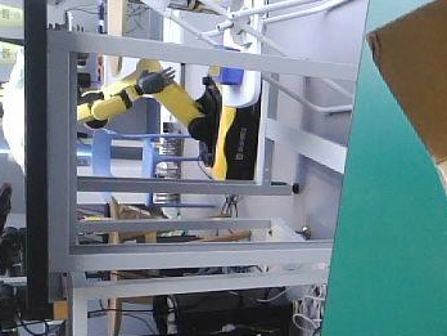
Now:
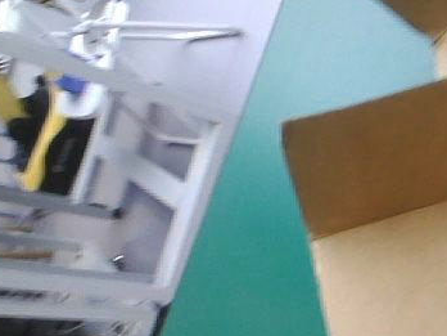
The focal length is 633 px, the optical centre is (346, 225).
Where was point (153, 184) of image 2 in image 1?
[320, 155]
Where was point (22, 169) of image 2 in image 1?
[210, 163]
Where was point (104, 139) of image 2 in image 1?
[271, 121]
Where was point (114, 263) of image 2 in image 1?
[302, 233]
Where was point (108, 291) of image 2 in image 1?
[301, 259]
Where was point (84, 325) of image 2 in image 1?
[287, 290]
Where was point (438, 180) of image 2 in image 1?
out of view
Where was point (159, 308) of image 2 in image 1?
hidden
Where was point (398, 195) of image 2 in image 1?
out of view
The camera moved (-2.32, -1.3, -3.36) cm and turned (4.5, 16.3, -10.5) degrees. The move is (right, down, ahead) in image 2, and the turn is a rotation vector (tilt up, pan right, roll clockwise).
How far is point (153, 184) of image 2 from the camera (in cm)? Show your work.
Same point in image 1: (320, 155)
Lens distortion: small
Without the rotation = (320, 155) rotated by (-4.5, -16.3, 10.5) degrees = (144, 182)
Disparity in x = 144 - 153 = -9 px, too small to triangulate
Estimated depth ≈ 224.3 cm
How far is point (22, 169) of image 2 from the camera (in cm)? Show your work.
Same point in image 1: (210, 163)
Lens distortion: small
Without the rotation = (210, 163) rotated by (-4.5, -16.3, 10.5) degrees = (17, 165)
Disparity in x = 17 - 22 = -5 px, too small to triangulate
Estimated depth ≈ 317.3 cm
